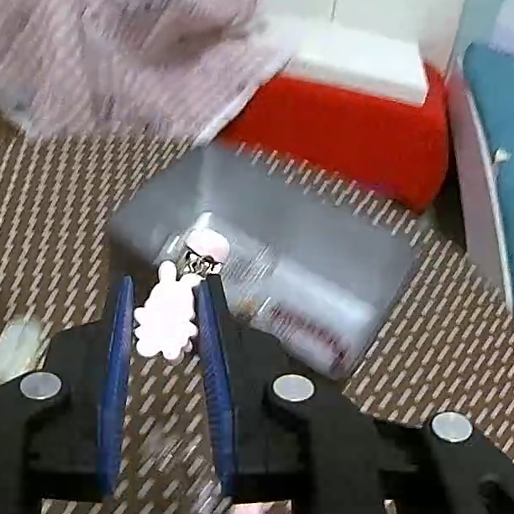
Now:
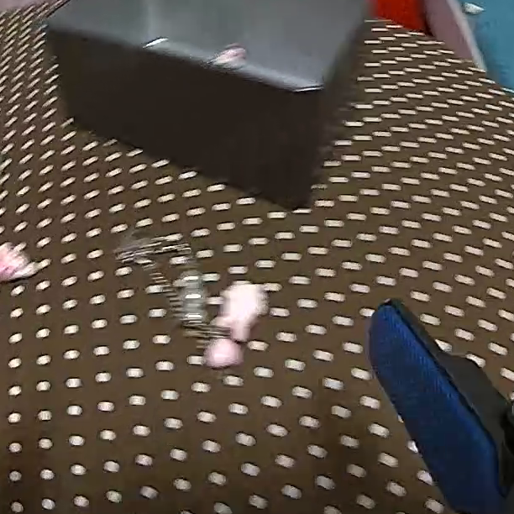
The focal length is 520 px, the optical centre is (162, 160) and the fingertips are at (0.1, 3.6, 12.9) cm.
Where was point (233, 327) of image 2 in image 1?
out of view
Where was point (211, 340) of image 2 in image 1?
out of view
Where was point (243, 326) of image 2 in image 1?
out of view
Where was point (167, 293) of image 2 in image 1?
[181, 498]
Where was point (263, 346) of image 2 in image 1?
out of view
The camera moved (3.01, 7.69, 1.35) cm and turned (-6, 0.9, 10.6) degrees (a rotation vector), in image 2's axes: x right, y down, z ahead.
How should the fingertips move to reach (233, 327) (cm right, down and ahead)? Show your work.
Same point in image 1: out of view, so can't triangulate
Depth by eye ≈ 18.6 cm
Right of the camera ≈ 2.7 cm
Down from the camera ≈ 6.3 cm
Offset = (right, down, depth) - fingertips = (2.7, 6.3, 18.6) - (0.1, 3.6, 12.9) = (2.6, 2.7, 5.7) cm
Between the fingers? no
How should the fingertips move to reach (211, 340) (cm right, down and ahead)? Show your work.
Same point in image 1: out of view, so can't triangulate
Depth by eye ≈ 19.0 cm
Right of the camera ≈ 1.9 cm
Down from the camera ≈ 6.9 cm
Offset = (right, down, depth) - fingertips = (1.9, 6.9, 19.0) - (0.1, 3.6, 12.9) = (1.8, 3.3, 6.1) cm
Between the fingers? no
